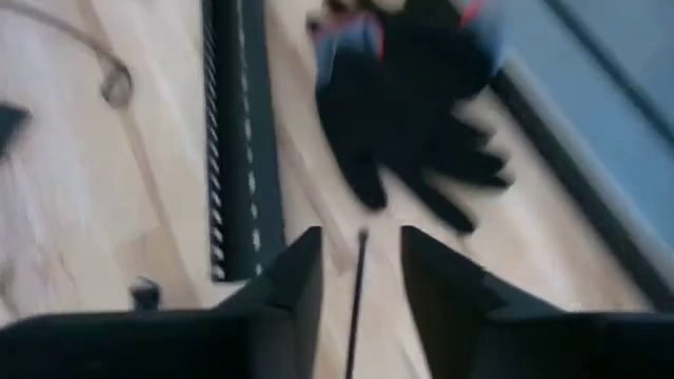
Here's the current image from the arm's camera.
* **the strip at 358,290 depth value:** 0.274m.
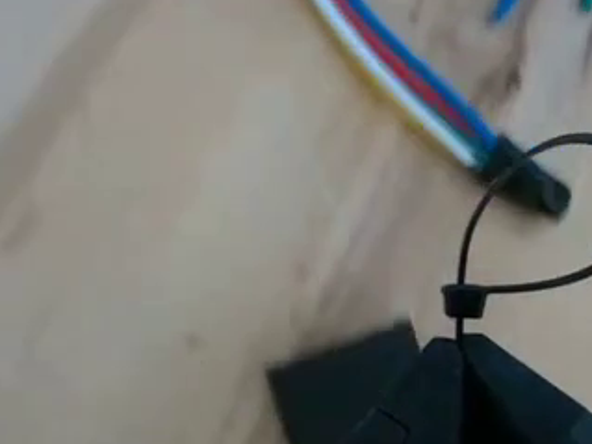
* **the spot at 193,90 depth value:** 0.205m.
